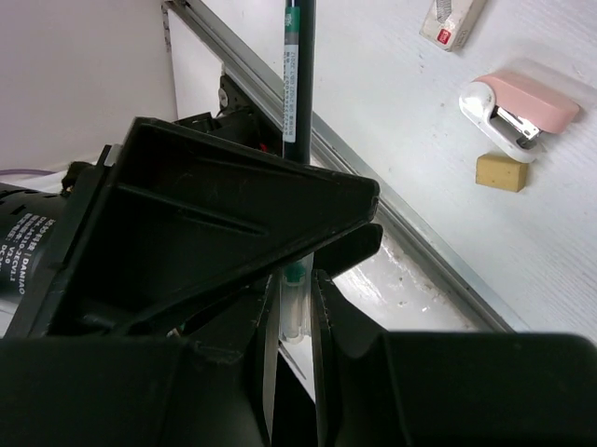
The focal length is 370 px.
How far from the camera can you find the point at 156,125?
0.387ft

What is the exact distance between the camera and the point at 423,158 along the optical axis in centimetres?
33.3

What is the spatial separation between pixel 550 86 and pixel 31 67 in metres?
0.703

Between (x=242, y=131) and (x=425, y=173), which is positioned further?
(x=242, y=131)

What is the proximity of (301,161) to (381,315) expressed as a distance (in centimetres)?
41.1

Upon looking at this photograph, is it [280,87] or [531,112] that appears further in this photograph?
[280,87]

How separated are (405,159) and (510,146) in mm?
117

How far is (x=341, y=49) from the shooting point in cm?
35.9

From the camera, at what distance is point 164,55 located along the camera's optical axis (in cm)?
71.1

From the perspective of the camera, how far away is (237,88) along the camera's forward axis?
1.818 ft

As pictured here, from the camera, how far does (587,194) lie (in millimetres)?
238

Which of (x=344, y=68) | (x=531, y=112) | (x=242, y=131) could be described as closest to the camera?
(x=531, y=112)

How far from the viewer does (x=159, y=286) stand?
0.375 ft

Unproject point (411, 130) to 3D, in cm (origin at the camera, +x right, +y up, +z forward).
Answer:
(10.5, 8.3, 33.1)

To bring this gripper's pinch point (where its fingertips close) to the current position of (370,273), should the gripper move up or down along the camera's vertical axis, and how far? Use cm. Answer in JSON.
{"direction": "down", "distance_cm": 4.5}

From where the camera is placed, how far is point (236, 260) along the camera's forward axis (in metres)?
0.112

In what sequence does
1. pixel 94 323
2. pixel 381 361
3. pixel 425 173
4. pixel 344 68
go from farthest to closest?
pixel 344 68, pixel 425 173, pixel 94 323, pixel 381 361

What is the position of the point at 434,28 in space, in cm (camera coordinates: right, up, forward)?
(10.0, 13.9, 26.1)

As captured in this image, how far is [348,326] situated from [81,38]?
2.338 ft

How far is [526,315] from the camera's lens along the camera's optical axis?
310 mm

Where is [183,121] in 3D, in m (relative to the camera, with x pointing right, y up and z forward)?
(-0.144, 0.129, 0.471)

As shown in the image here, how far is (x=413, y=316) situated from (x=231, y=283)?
37.3 cm

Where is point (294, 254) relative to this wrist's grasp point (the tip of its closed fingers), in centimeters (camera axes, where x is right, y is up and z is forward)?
(0.0, 1.1, -3.9)

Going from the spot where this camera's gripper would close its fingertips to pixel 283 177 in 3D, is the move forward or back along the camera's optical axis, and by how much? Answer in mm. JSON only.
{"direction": "back", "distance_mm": 32}

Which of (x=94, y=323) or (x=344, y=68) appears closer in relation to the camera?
(x=94, y=323)

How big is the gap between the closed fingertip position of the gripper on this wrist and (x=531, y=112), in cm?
18.6

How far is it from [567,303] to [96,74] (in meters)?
0.756
